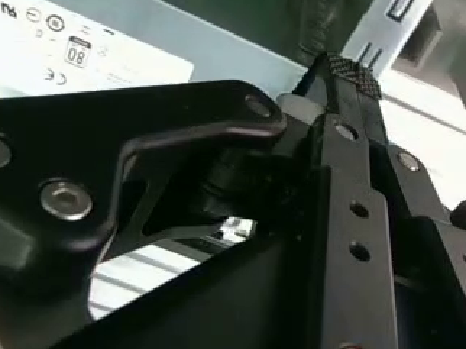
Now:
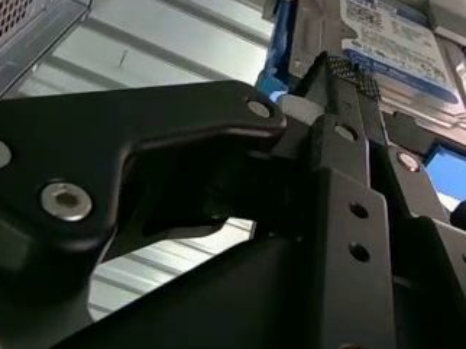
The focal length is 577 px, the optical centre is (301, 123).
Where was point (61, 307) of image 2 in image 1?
on the gripper
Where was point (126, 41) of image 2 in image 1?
hidden
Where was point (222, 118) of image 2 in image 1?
on the gripper
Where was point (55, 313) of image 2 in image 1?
on the gripper
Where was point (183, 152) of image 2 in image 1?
on the gripper
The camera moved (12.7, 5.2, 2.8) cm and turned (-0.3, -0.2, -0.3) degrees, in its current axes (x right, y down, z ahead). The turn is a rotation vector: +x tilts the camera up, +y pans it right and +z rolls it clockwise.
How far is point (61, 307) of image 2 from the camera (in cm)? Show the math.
Match in image 1: it moves with the camera, so can't triangulate
Depth by eye ≈ 7.1 cm
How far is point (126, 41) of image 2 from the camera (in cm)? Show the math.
Match in image 1: hidden, so can't triangulate
Depth by eye ≈ 38.9 cm
